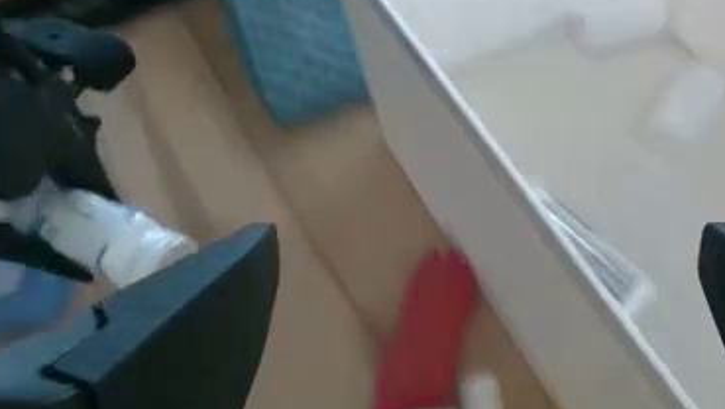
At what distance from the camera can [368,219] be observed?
47.6 cm

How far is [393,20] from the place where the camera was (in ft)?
0.911

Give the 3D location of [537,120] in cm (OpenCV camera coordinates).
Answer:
(13.7, -6.5, 48.6)

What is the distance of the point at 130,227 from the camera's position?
368 mm

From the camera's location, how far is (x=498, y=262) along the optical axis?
34.2cm

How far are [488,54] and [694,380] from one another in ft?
0.927

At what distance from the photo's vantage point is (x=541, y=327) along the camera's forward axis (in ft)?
1.072

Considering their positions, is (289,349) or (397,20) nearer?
(397,20)

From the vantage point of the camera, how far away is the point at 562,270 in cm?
23.5

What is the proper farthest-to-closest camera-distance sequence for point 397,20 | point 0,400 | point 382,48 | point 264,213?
point 264,213
point 382,48
point 397,20
point 0,400

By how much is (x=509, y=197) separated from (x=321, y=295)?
22.9 centimetres

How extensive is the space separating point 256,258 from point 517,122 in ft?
1.372

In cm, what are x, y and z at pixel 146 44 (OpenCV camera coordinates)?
(-18.7, -14.2, 58.1)

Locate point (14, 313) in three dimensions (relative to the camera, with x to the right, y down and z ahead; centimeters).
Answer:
(-22.0, 6.8, 44.8)

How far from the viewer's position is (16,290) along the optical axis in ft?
1.443

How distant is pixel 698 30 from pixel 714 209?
0.153 metres

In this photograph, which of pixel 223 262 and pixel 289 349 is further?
pixel 289 349

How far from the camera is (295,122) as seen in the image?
52.1 centimetres

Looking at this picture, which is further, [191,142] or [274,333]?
[191,142]

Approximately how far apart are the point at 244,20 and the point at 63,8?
6.91 inches

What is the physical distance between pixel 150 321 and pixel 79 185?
0.328 metres

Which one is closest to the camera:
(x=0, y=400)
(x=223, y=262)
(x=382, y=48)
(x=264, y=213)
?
(x=0, y=400)

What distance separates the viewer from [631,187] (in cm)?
45.4
